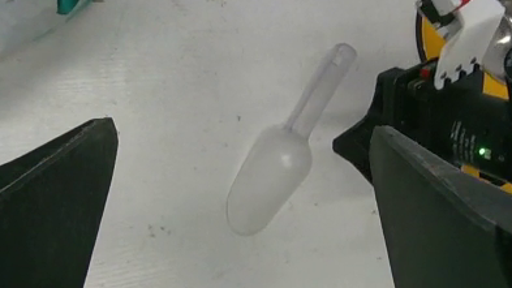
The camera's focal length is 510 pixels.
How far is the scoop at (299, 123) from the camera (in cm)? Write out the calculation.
True size ≈ 24.0 cm
Edges: (239, 233), (344, 44)
Apparent size = √((344 - 239)² + (233 - 44)²) = 216 px
Depth = focal length · true size / apparent size = 510 · 24.0 / 216 = 56.7 cm
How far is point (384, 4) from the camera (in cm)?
62.1
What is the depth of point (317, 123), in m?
0.567
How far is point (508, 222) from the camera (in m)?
0.079
